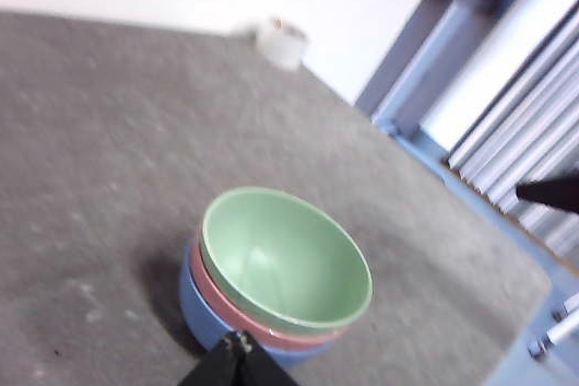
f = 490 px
Q1. Estimate the straight-line distance from the gripper tips to the green bowl located at column 285, row 257.
A1. Approx. 35.7 centimetres

Q2. How much farther forward along the gripper's pointing direction is the red bowl located at column 215, row 294 than the fingertips?
A2. Approx. 21.0 centimetres

Q3. Would you say the red bowl located at column 215, row 294 is left or right of the gripper?
A3. Left

